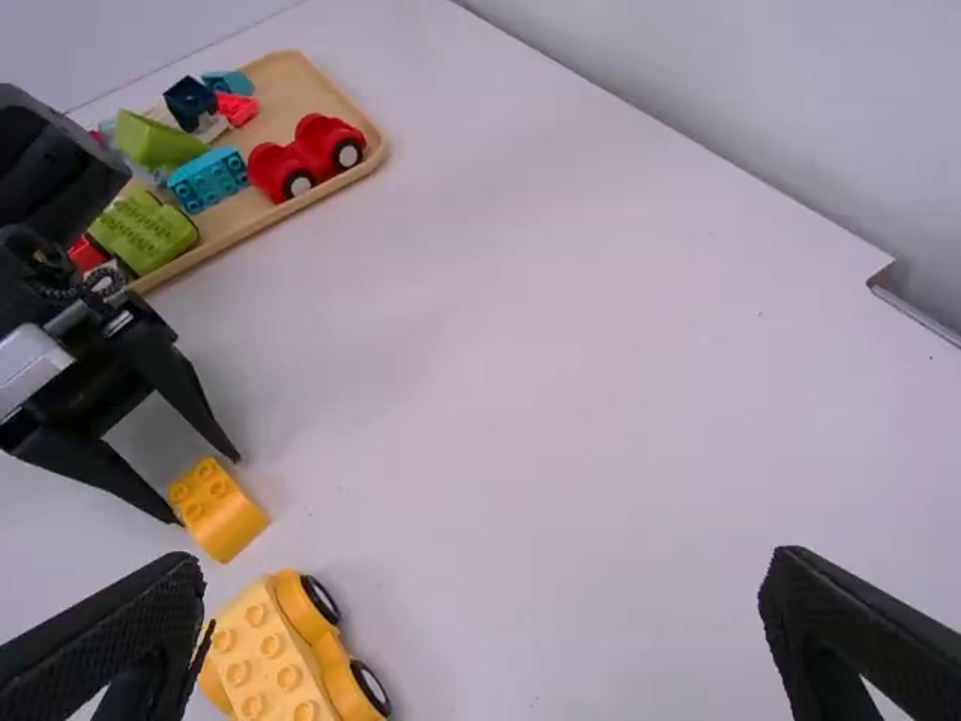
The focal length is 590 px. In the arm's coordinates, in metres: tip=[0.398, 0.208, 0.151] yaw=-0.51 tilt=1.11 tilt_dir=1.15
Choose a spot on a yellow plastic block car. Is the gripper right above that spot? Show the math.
Yellow plastic block car: at (278, 661)
Going straight down, the gripper lands: below the picture
Offset right in the picture ≈ -0.114 m
Offset up in the picture ≈ 0.020 m
Picture right, in the arm's axes = (cos(yaw), sin(yaw)) = (cos(-0.51), sin(-0.51)) = (0.873, -0.488)
Picture up, in the arm's axes = (-sin(yaw), cos(yaw)) = (0.488, 0.873)
Move = offset right * picture right + offset up * picture up = -0.114 * (0.873, -0.488) + 0.020 * (0.488, 0.873) = (-0.090, 0.073) m
Goal = tip + move = (0.398, 0.208) + (-0.090, 0.073) = (0.308, 0.281) m
Distance to move = sqrt((-0.090)^2 + 0.073^2) = 0.116 m
Lined up (within 0.02 m)? 0.116 >= 0.02, so no
